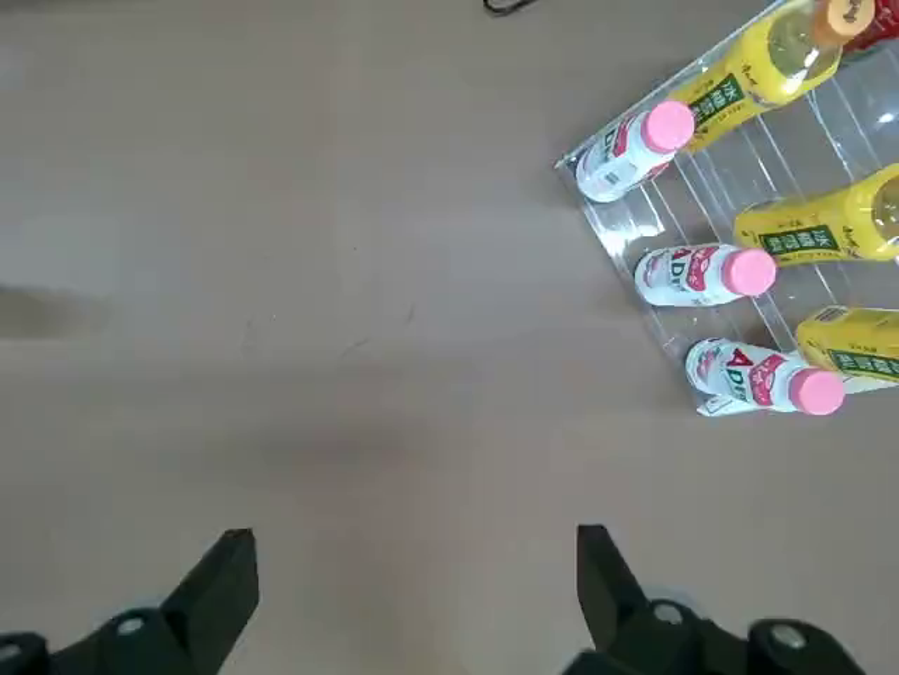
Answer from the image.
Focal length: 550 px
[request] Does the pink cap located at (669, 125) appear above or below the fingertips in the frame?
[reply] Above.
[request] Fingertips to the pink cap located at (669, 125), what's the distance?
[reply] Approximately 413 millimeters.
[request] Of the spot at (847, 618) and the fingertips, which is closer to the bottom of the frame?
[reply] The spot at (847, 618).
